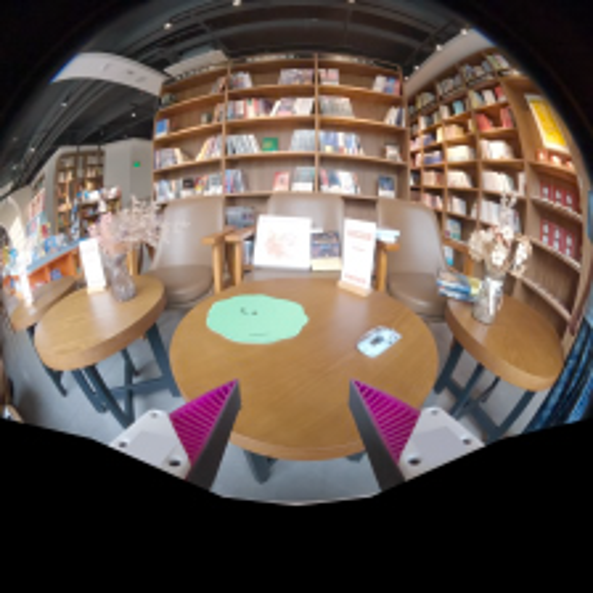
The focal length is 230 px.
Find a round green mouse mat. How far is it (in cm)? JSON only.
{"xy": [258, 319], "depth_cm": 55.0}
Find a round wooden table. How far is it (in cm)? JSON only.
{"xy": [287, 385], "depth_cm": 36.2}
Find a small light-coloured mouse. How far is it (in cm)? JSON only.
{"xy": [377, 342], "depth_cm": 45.4}
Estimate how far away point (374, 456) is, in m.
0.088
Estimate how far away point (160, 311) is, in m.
0.619
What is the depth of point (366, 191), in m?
2.168
